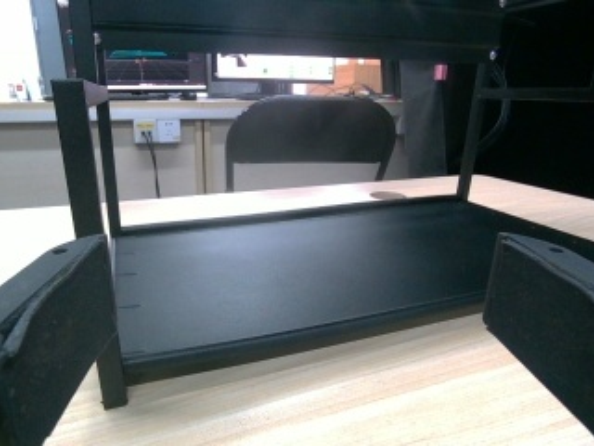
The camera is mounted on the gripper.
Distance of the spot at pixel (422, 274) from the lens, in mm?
approximately 380mm
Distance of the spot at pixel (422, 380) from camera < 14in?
yes
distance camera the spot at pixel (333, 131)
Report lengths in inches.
approximately 42.5in
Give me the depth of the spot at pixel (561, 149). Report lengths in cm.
approximately 135.2cm
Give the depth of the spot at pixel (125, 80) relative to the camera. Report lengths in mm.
approximately 1680mm
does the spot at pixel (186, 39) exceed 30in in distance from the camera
no
